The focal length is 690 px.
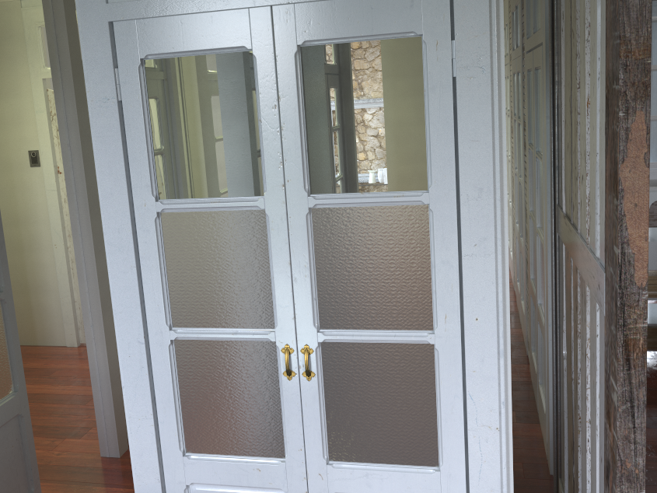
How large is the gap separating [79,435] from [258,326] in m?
2.48

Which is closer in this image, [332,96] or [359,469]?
[332,96]

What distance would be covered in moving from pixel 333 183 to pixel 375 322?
1.47 feet

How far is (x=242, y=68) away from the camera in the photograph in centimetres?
205

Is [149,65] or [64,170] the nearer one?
[149,65]

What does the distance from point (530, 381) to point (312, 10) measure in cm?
329

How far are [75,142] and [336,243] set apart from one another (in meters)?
1.99

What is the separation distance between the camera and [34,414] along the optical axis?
14.7ft

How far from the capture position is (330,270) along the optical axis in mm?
2140

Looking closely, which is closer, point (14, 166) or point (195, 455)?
point (195, 455)

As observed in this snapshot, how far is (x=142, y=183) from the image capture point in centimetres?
218

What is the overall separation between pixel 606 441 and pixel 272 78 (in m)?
1.39

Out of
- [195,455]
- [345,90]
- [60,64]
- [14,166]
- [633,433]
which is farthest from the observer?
[14,166]

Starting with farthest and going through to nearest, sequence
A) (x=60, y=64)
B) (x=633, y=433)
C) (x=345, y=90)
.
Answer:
(x=60, y=64), (x=345, y=90), (x=633, y=433)

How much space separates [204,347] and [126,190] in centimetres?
58

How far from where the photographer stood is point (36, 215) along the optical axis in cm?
551

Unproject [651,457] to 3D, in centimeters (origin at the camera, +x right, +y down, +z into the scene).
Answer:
(163, 106, 357)

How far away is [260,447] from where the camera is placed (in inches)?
91.8

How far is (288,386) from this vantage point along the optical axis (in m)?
2.24

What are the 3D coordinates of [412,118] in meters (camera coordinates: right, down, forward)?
(0.24, -0.37, 1.98)

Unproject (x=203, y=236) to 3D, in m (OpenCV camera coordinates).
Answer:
(-0.40, -0.03, 2.20)

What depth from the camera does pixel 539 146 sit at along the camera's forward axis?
3.62 metres

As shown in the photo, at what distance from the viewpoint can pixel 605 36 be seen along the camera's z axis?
1.77m
